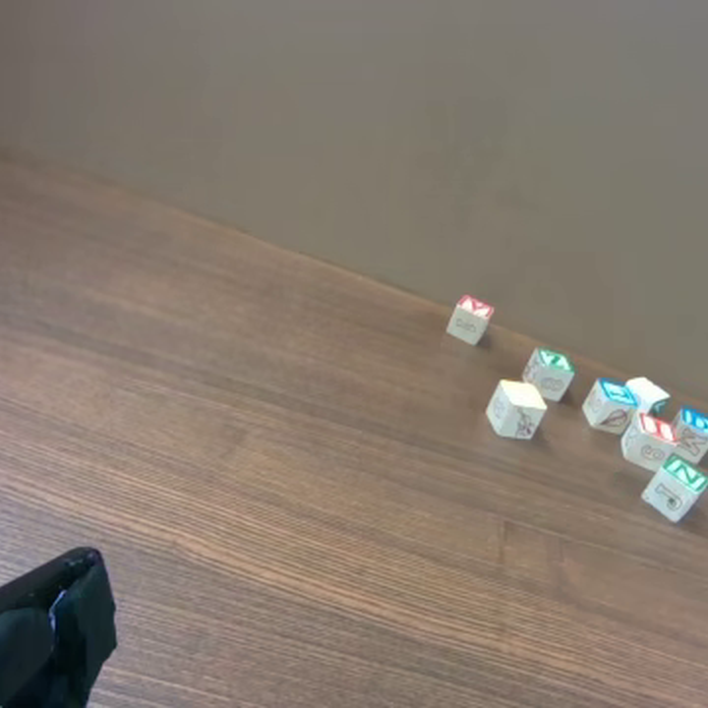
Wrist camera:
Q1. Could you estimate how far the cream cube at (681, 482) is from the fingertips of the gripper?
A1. Approximately 394 mm

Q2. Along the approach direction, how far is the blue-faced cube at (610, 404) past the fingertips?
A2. Approximately 374 mm

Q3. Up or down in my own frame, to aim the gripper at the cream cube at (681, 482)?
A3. Down

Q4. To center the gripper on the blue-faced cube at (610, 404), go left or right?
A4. Right

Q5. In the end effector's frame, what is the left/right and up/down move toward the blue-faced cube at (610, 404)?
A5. 147 mm right; 189 mm down

